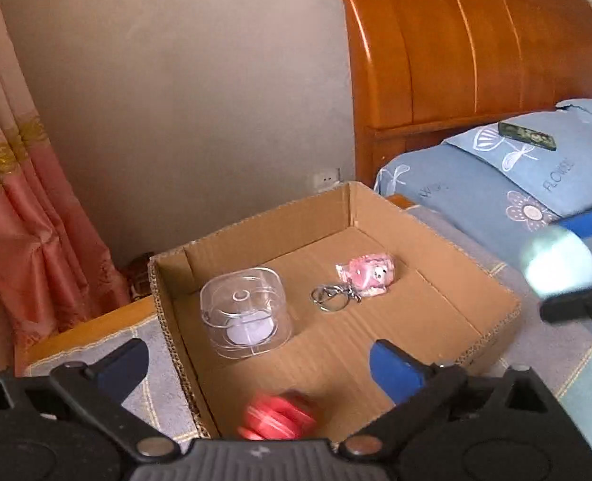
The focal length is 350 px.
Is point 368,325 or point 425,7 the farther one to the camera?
point 425,7

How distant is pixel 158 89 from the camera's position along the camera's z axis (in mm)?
723

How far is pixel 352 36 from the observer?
0.719 metres

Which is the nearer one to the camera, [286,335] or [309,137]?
[286,335]

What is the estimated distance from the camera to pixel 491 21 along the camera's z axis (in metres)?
0.789

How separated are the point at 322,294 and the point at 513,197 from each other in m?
0.584

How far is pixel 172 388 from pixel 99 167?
669mm

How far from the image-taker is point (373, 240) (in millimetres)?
418

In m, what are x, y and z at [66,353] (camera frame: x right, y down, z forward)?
(-0.253, 0.124, 0.316)

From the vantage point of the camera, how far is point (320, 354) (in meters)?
0.292

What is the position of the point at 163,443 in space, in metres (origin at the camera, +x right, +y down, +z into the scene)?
(-0.025, 0.039, 0.057)

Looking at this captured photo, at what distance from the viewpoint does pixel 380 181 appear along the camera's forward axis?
85.0cm

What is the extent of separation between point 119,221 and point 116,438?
901mm

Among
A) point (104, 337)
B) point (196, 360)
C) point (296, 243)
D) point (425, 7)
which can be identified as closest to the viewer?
point (196, 360)

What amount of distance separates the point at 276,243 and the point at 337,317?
0.120 metres

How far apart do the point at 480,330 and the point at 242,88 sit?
753 millimetres

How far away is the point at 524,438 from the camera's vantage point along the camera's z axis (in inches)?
2.13

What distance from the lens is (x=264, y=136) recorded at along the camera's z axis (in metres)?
0.900

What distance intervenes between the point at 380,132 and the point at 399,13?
1.011ft

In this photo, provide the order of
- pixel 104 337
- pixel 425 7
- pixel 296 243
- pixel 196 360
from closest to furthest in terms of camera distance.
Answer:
pixel 196 360, pixel 104 337, pixel 296 243, pixel 425 7

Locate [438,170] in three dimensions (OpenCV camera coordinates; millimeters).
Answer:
(334, -164, 769)

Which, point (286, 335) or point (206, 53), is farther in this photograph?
point (206, 53)

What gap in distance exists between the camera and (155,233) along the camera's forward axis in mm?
908
